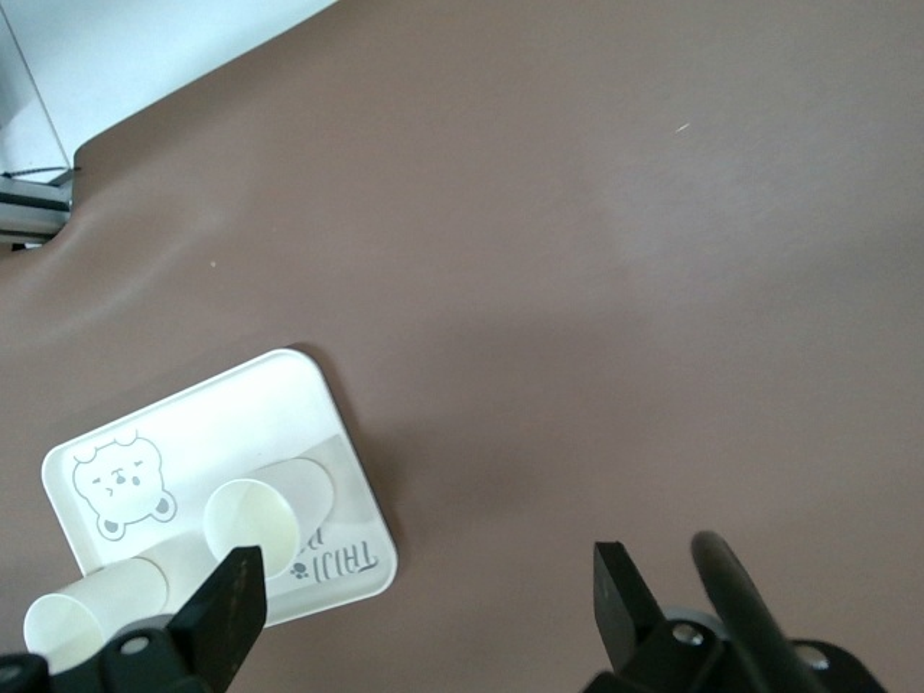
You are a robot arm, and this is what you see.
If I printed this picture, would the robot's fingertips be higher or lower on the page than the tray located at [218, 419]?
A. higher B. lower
B. lower
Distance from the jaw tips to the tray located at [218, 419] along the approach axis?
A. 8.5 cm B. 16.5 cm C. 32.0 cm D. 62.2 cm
C. 32.0 cm
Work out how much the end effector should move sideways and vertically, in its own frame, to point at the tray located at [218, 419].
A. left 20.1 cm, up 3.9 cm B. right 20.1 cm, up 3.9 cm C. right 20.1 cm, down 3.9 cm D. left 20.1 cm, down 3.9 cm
D. left 20.1 cm, down 3.9 cm
